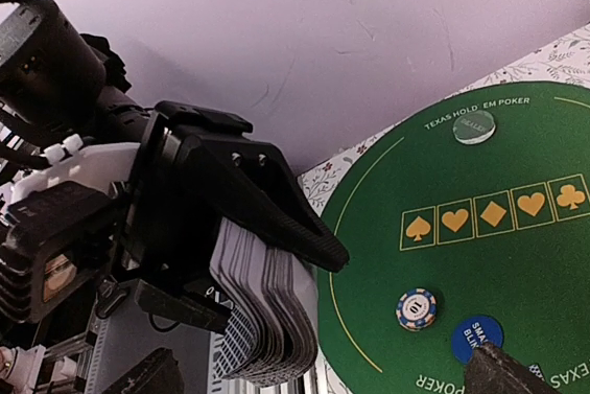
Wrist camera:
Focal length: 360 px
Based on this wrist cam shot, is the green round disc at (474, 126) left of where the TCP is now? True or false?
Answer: False
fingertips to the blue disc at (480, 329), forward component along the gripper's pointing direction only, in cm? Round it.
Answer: Roughly 14 cm.
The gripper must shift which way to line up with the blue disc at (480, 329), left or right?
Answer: That's right.
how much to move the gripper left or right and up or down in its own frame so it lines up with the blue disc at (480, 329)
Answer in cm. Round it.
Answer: Move 15 cm to the right and 15 cm down.
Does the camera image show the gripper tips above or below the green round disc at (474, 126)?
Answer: In the camera image, the gripper tips are below the green round disc at (474, 126).
